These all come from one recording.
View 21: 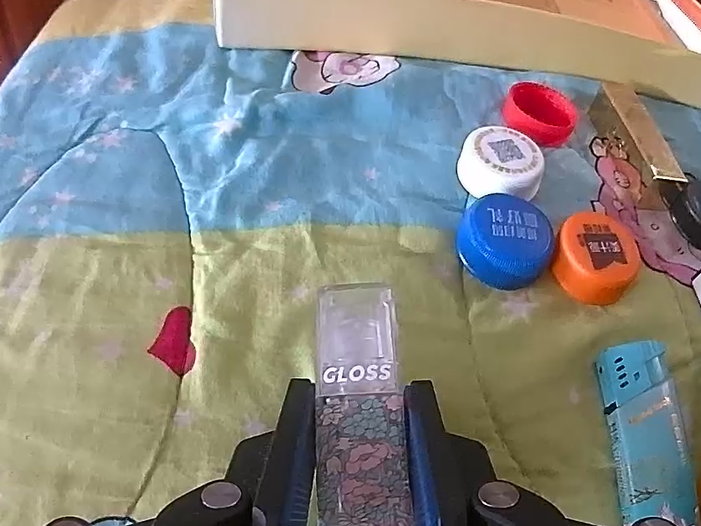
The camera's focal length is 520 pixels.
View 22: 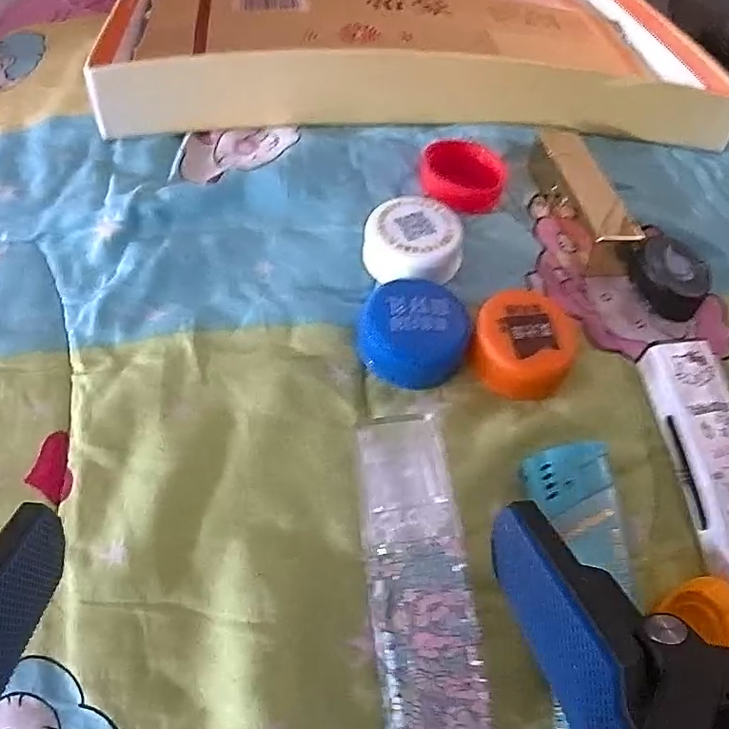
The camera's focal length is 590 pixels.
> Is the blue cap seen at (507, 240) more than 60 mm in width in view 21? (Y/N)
N
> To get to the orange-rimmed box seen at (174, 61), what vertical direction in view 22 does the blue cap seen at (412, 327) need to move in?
up
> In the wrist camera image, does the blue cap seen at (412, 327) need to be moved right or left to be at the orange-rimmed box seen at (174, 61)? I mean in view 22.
left
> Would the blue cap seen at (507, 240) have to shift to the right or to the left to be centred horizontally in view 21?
left
